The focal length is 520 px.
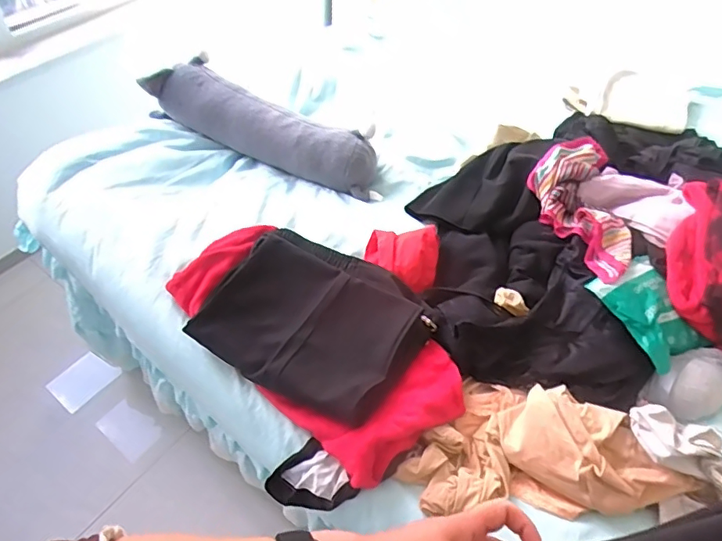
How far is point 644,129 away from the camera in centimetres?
133.4

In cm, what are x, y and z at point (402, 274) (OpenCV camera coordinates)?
(7.6, 0.7, 95.8)

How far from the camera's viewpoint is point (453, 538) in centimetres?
36.1

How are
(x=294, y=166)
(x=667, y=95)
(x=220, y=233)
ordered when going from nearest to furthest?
1. (x=220, y=233)
2. (x=294, y=166)
3. (x=667, y=95)

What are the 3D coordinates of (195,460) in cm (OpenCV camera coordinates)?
(-47.2, 54.5, 149.4)

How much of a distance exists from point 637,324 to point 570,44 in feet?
3.546

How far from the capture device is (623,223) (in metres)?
1.014

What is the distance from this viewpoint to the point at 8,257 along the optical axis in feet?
5.268

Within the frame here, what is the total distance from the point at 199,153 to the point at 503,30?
105.3cm

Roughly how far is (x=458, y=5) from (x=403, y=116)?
66.7 centimetres

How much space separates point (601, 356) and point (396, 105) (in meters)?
0.841

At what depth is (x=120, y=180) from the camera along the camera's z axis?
1.092 m

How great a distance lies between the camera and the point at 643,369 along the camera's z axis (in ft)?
2.808

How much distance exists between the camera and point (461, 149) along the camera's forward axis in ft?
4.175

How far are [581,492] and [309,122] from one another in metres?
0.896

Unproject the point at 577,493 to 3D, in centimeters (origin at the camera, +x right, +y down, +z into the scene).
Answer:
(30.1, 31.0, 72.4)

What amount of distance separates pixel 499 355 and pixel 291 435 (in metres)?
0.360

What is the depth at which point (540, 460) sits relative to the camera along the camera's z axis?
75.5 centimetres

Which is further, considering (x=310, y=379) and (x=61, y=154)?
(x=61, y=154)

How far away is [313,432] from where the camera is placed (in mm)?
792

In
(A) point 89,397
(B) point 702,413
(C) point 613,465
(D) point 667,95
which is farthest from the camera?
(A) point 89,397

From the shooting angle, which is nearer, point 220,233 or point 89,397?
point 220,233

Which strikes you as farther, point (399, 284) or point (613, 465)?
point (399, 284)
